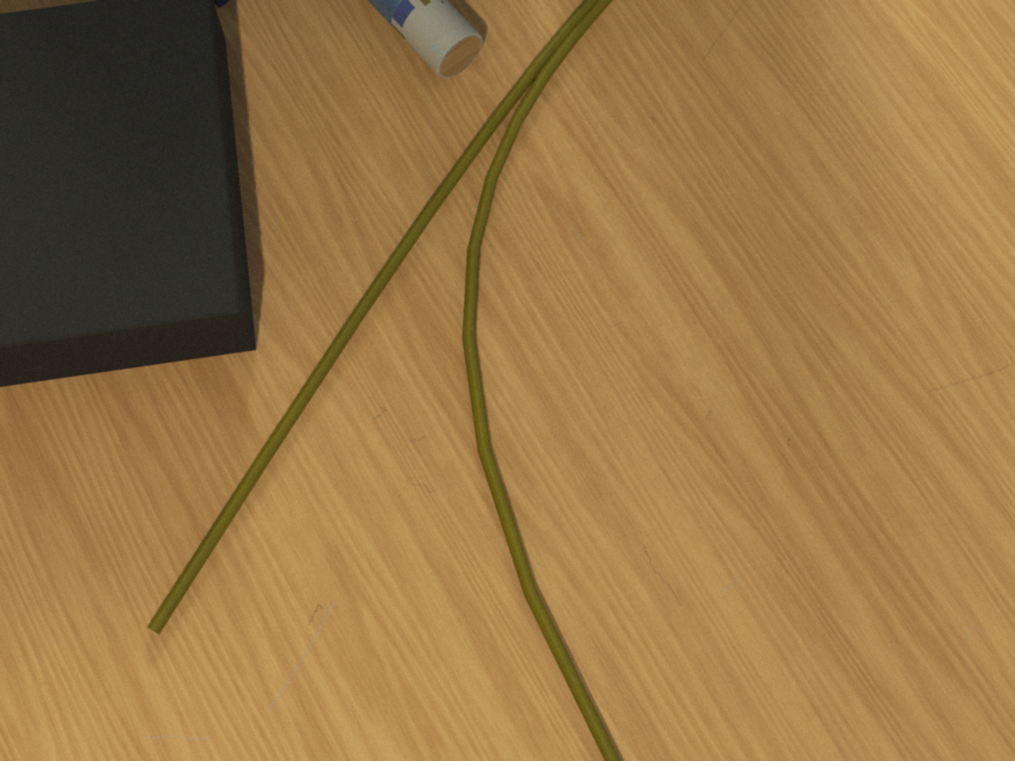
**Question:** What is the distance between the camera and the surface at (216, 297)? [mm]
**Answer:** Approximately 473 mm.

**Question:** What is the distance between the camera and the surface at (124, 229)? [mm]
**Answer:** Approximately 482 mm.

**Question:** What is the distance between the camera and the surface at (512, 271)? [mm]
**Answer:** Approximately 512 mm.

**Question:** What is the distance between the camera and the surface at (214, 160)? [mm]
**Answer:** Approximately 490 mm.

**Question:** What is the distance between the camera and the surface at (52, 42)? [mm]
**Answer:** Approximately 508 mm.

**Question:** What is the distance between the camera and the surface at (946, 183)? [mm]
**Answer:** Approximately 522 mm.

